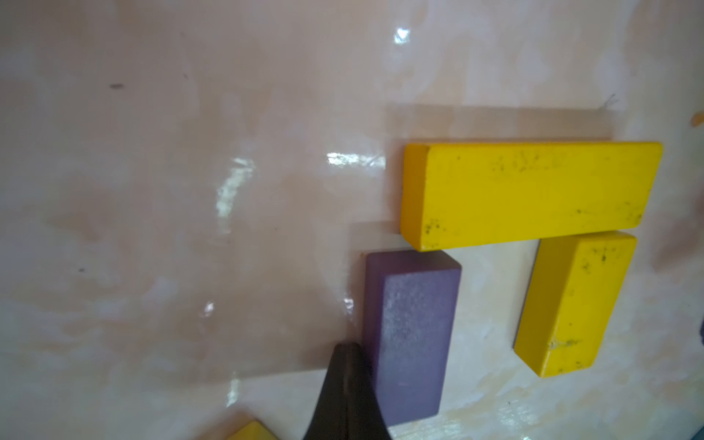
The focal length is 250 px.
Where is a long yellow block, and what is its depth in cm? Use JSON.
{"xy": [482, 193], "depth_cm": 7.3}
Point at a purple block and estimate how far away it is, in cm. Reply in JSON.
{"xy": [411, 286], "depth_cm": 7.7}
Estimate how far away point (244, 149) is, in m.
0.069
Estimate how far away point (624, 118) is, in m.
0.096
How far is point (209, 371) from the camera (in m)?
0.085
